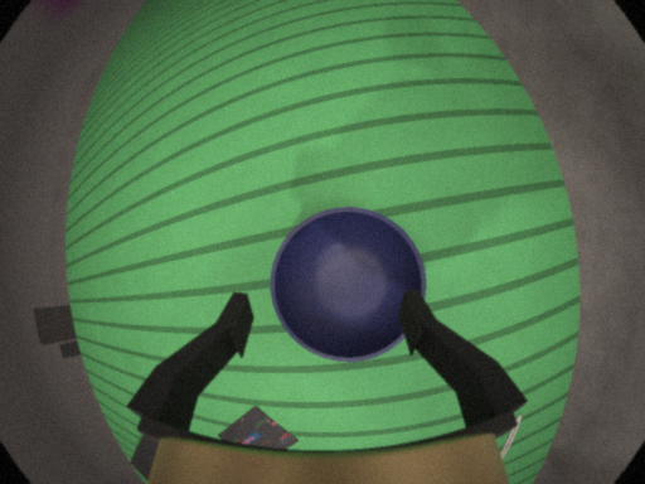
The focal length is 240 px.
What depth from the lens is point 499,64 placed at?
14.2 cm

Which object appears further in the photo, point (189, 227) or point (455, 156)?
point (189, 227)

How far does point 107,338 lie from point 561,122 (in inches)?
36.40

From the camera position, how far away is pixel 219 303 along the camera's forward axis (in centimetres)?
18.3

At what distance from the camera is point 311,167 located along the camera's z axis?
0.568 feet

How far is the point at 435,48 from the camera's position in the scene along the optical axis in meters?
0.157

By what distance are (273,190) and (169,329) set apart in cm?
17.7

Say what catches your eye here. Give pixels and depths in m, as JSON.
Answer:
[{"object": "bowl", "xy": [345, 282], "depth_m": 0.159}, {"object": "card", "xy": [258, 431], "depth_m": 0.169}]

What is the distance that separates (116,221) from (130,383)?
0.755 feet

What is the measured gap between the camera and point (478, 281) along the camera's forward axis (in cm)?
14.4

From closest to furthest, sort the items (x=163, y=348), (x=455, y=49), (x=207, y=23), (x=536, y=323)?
(x=536, y=323), (x=455, y=49), (x=163, y=348), (x=207, y=23)

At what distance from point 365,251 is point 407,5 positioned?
0.295 metres

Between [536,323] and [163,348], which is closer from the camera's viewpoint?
[536,323]

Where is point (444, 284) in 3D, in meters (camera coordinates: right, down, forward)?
(0.086, 0.030, 0.149)

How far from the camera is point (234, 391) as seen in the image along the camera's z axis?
0.177 metres

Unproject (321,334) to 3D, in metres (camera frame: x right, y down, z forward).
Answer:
(0.000, 0.062, 0.149)

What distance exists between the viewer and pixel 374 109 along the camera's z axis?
16.6 centimetres

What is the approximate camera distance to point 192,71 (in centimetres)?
21.5
